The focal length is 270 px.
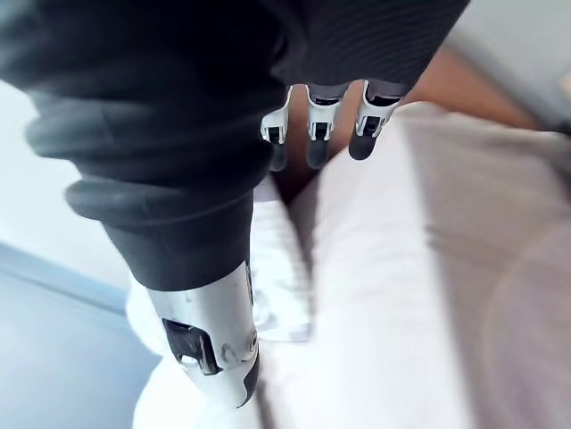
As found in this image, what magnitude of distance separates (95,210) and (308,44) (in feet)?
0.206

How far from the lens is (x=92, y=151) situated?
5.2cm

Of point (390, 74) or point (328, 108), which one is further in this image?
point (328, 108)

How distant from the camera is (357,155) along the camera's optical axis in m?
0.188

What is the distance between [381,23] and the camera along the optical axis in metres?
0.065

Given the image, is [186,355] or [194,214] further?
[186,355]

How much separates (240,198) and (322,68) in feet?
0.145

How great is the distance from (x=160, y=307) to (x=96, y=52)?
0.062 meters

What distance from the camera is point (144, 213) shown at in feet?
0.194

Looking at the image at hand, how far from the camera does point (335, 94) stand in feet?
0.470

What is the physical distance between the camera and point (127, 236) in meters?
0.066

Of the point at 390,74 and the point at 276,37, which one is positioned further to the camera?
the point at 390,74

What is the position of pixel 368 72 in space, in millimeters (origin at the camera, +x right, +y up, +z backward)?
(27, 46, -82)

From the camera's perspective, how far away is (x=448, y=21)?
70 mm

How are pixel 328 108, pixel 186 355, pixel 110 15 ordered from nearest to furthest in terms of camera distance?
pixel 110 15 → pixel 186 355 → pixel 328 108

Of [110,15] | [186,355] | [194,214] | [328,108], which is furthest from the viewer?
[328,108]

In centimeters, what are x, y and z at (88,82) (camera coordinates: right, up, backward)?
(-3.1, 2.3, -4.4)

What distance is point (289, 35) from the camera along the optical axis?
56 mm

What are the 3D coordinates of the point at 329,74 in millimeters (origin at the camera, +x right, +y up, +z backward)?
(15, 44, -80)

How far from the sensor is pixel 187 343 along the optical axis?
82mm

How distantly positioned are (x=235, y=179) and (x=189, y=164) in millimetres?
11
